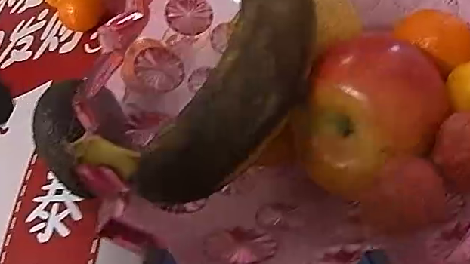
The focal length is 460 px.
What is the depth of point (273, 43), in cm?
17.0
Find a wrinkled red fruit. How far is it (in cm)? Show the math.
Position in the image: (408, 198)
Edges: (392, 158), (411, 232)
Apparent size = √((411 − 392)² + (232 − 158)²) = 76 px
True size ≈ 2.8 cm
Depth = focal length × true size / apparent size = 460 × 2.8 / 76 = 16.9 cm
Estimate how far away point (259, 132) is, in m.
0.169
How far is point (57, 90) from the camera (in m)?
0.267
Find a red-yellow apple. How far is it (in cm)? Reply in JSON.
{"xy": [378, 99], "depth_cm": 17.3}
